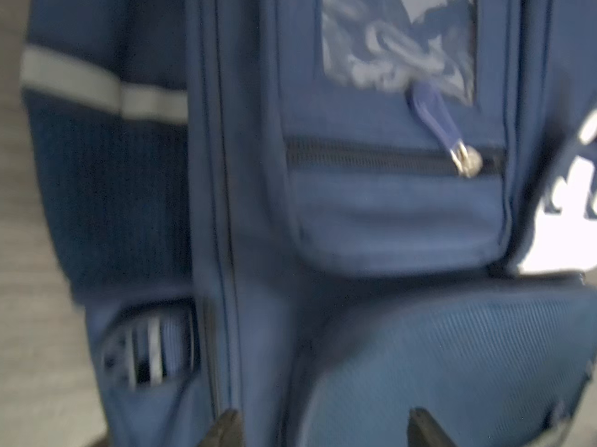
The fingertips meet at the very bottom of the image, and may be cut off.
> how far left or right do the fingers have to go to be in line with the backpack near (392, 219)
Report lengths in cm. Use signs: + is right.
2.7
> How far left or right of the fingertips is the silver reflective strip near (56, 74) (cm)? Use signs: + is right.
-8.8
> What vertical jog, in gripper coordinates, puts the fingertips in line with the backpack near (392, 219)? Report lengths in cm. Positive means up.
4.9
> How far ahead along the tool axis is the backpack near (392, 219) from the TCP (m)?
0.045
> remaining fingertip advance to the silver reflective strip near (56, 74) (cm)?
5.6
